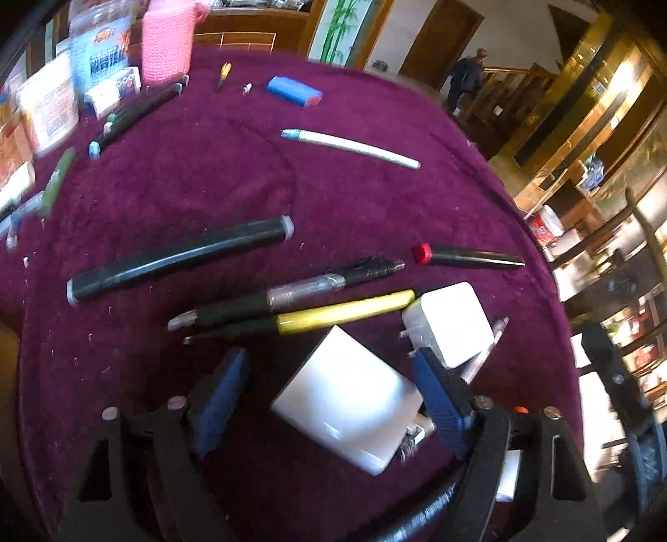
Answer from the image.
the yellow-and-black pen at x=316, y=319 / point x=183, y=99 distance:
11.9 in
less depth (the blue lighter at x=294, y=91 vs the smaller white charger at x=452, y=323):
The smaller white charger
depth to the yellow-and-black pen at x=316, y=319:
5.2 in
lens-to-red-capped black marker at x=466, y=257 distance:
7.4 in
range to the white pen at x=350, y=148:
9.1 in
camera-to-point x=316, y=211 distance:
7.0 in
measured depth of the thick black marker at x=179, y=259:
4.8 in
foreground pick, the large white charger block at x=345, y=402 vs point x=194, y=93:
The large white charger block at x=345, y=402
